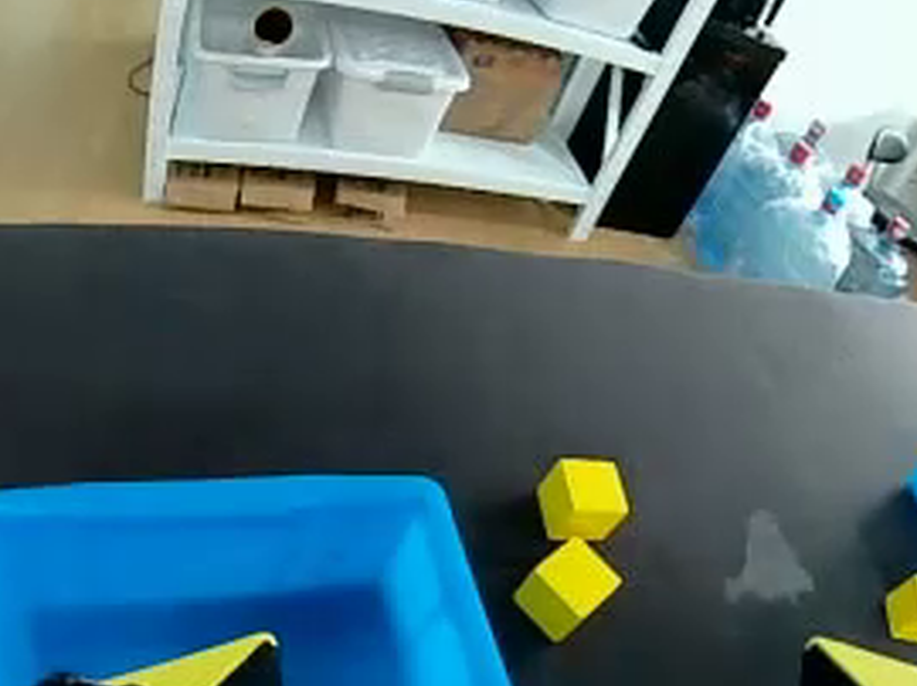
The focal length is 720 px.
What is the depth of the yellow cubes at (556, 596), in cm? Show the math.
Real span ≈ 4.1 cm
Edges: (533, 620), (598, 555)
Span in the image = √((598 - 533)² + (620 - 555)²) = 92 px
Depth = focal length · real span / span in the image = 720 · 4.1 / 92 = 32.1 cm
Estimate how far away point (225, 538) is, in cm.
22.8
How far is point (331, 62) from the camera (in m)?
1.323
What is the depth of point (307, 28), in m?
1.353
